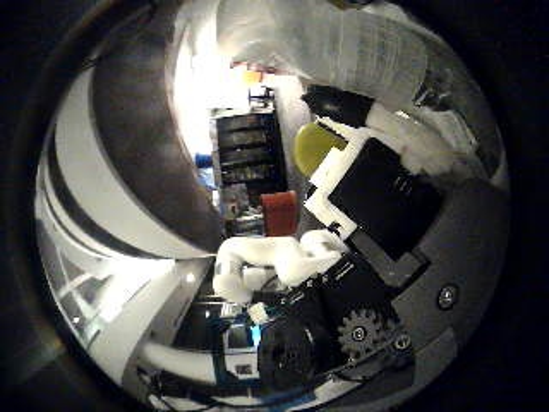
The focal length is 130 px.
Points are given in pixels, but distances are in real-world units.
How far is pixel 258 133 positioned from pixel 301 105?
1499mm

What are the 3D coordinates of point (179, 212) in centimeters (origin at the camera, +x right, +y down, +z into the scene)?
(-168.7, 16.0, 205.2)

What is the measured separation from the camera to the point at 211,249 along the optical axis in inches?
129.24

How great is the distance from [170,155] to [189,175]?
2.595ft

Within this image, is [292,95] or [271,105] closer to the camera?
[292,95]

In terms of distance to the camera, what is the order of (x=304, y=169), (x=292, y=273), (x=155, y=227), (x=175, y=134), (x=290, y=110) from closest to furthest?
(x=292, y=273) < (x=304, y=169) < (x=155, y=227) < (x=175, y=134) < (x=290, y=110)

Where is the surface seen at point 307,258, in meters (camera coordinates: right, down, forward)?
(0.091, 0.143, 0.318)

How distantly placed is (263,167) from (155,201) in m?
2.812

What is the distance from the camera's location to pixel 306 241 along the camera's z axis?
0.433 metres

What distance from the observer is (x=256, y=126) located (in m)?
3.175

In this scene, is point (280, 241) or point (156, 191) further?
point (156, 191)

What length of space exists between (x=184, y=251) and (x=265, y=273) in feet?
9.524

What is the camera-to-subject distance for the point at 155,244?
1.893 metres

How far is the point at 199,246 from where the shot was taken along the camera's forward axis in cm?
265.4

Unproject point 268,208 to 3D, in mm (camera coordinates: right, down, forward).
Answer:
(-95, 119, 2842)

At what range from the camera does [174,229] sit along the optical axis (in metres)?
1.816

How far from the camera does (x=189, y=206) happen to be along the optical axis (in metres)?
2.475

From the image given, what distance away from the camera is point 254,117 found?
3082 millimetres

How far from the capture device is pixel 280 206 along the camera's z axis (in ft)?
9.487

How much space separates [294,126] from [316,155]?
219.6 cm

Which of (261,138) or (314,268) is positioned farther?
(261,138)

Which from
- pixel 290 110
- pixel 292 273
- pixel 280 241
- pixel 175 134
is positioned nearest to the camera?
pixel 292 273

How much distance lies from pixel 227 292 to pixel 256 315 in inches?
5.33
